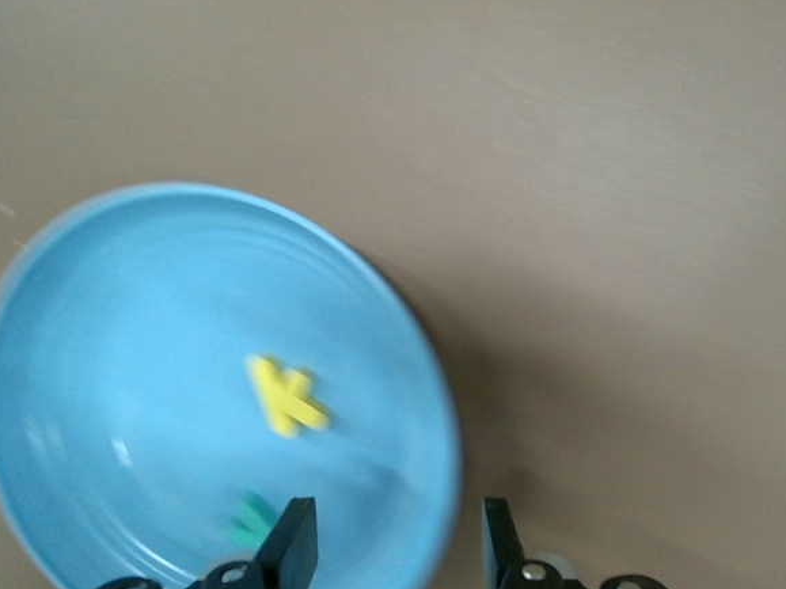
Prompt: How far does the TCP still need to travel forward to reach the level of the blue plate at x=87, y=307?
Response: 56 mm

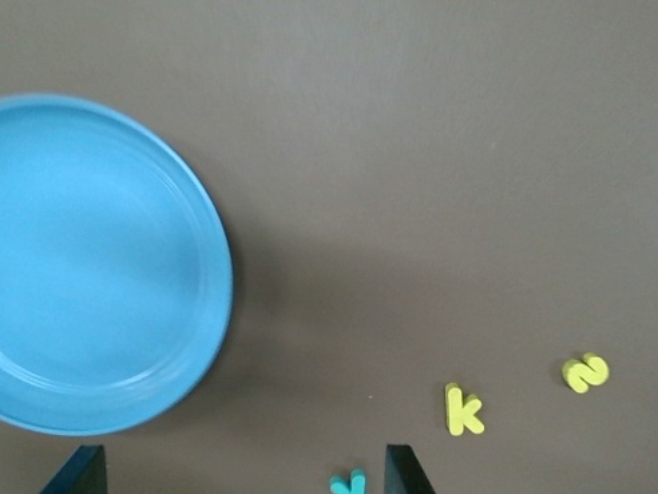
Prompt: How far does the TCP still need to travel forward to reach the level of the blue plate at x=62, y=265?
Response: 152 mm

